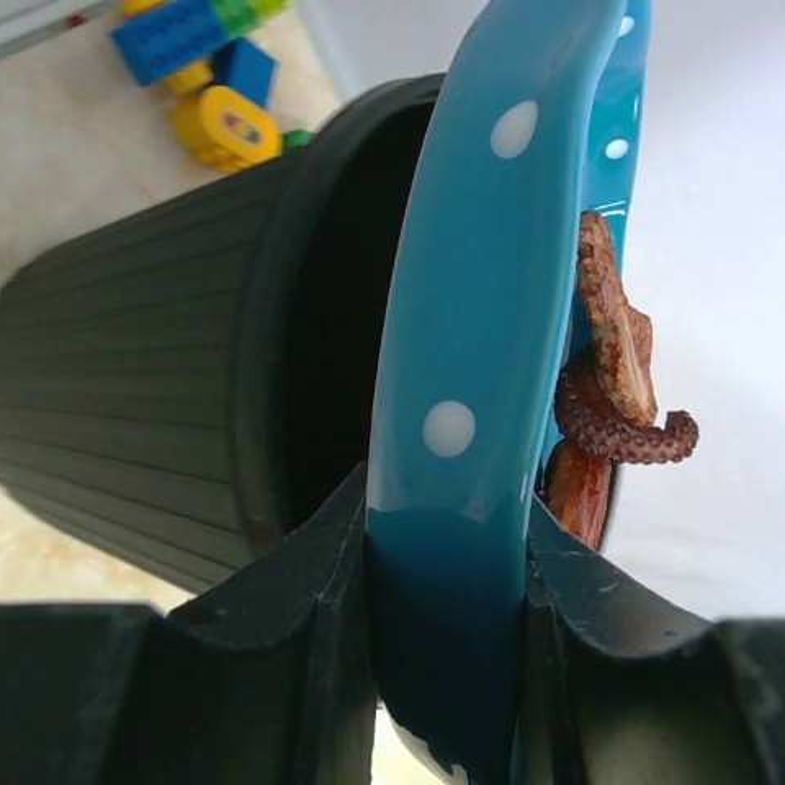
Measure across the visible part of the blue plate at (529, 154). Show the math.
True span ≈ 2.5 cm
Opposite edges: (381, 354), (554, 391)
Apparent span = √((554 - 381)² + (391 - 354)²) = 177 px
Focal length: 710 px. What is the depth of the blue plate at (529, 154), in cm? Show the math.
Depth = focal length · true span / apparent span = 710 · 2.5 / 177 = 10.0 cm
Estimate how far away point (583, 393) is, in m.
0.222
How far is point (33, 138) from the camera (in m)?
0.387
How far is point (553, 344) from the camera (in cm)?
9.5
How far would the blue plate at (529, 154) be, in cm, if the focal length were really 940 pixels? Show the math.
Depth = focal length · true span / apparent span = 940 · 2.5 / 177 = 13.3 cm
